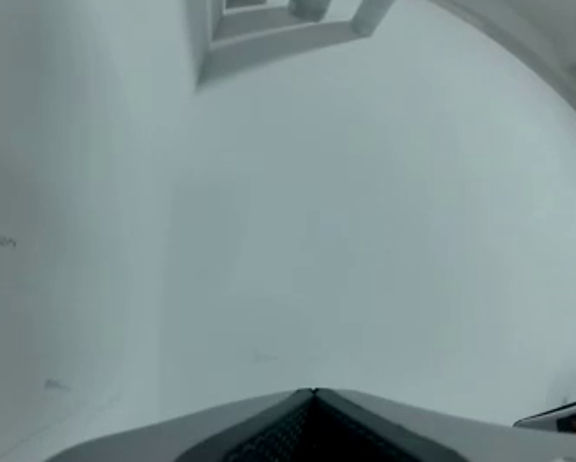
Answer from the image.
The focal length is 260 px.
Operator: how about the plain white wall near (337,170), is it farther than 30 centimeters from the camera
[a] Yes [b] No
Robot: a
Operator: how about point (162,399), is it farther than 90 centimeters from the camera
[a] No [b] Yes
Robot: a
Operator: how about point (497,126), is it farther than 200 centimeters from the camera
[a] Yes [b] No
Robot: b
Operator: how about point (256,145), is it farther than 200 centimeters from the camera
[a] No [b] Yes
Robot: a
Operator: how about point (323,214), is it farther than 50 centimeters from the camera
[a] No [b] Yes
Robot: b
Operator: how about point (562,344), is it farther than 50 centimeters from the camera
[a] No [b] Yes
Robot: b
